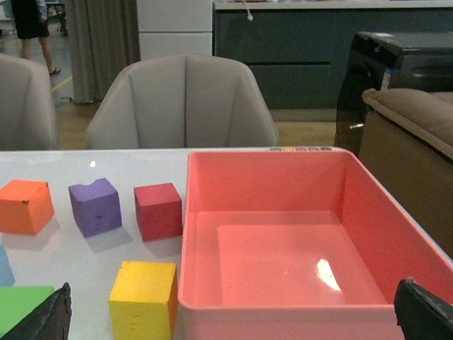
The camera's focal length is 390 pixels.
[INFO] TCP to the pink bin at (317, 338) along tool axis: 15.2 cm
[INFO] lateral correction for the pink bin: right
